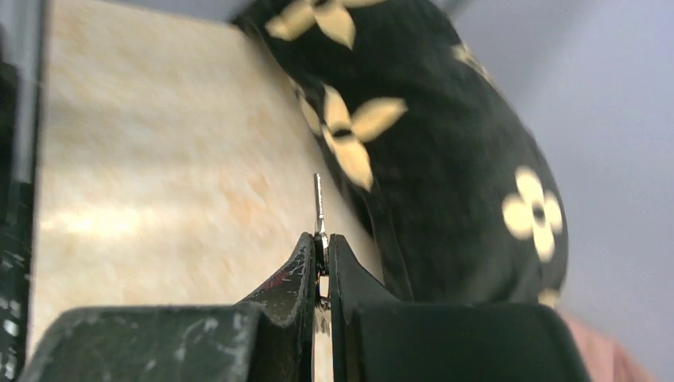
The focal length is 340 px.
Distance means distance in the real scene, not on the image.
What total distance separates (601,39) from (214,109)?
2.043ft

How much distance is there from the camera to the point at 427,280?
1.246 feet

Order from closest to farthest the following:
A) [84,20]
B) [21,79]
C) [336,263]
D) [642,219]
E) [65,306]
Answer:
[336,263]
[65,306]
[21,79]
[84,20]
[642,219]

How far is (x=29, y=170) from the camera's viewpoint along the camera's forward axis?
14.21 inches

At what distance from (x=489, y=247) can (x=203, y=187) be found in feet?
1.155

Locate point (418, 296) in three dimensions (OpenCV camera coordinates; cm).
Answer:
(9.0, 11.4, 38.0)

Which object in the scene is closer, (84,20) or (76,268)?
(76,268)

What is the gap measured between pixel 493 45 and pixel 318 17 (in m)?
0.413

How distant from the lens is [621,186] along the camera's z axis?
53.5cm

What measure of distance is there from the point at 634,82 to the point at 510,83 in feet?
0.658

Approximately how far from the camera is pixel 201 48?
0.553 meters

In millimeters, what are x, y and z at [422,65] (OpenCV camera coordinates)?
(112, -168, 451)

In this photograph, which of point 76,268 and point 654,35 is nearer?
point 76,268

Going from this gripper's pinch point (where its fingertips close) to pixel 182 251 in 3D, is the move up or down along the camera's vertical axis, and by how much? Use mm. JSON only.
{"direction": "down", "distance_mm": 46}

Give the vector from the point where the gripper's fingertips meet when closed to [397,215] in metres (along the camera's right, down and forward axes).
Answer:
(0.076, 0.006, 0.263)

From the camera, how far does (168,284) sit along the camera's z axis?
371mm

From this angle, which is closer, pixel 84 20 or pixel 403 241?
pixel 403 241

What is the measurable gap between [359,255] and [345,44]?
0.297 metres

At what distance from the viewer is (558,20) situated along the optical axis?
59.9 cm

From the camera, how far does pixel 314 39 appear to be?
1.604ft

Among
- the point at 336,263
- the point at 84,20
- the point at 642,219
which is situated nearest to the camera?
the point at 336,263

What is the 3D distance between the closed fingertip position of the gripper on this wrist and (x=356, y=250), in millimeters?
362

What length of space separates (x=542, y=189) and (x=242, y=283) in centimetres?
38.4

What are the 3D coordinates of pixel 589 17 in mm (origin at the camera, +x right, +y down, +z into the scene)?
(416, -290, 560)

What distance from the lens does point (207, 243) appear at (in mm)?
411

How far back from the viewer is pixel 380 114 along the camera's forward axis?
1.456 ft

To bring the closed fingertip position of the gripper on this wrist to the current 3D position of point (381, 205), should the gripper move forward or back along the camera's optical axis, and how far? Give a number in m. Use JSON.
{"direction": "forward", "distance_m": 0.279}
